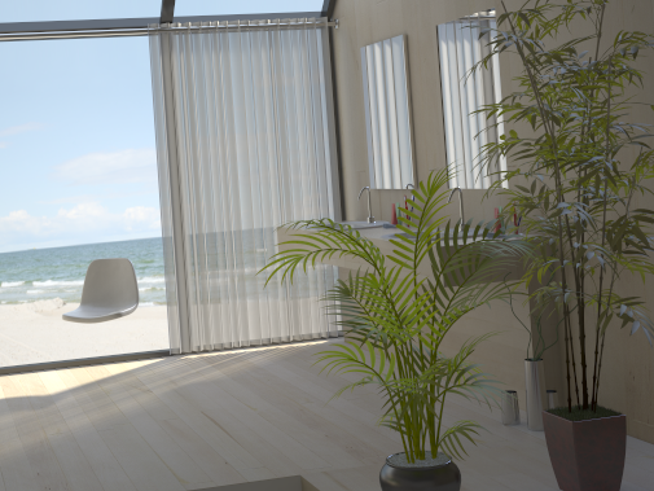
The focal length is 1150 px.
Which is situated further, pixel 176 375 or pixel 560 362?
pixel 176 375

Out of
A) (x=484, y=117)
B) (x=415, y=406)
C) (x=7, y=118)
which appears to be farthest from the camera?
(x=7, y=118)

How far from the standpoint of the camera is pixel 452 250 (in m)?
5.04

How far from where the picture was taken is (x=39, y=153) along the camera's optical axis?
16.9m

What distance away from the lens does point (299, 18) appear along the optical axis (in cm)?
746

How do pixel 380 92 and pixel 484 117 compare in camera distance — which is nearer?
pixel 484 117

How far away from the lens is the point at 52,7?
16803 millimetres

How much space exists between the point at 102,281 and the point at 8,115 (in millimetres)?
10675

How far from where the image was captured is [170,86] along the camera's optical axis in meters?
7.09

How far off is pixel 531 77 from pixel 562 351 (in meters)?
1.77

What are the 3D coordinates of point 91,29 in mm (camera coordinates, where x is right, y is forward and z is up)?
(-1471, 6998, 1349)

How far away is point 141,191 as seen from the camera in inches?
679

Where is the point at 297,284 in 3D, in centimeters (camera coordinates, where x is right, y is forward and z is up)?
(-19, 740, -25)

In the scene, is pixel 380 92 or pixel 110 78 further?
pixel 110 78

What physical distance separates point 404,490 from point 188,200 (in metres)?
3.79

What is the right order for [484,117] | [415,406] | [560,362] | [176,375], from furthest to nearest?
[176,375] → [484,117] → [560,362] → [415,406]

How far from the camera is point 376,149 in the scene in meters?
6.95

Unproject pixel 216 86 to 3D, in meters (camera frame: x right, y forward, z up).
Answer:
(-0.70, 7.22, 1.01)

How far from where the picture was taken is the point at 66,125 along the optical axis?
1696 centimetres

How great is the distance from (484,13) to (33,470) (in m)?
2.96

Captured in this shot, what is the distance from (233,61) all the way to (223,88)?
7.4 inches

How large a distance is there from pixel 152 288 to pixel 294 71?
34.2 ft

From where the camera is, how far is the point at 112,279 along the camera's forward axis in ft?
22.4
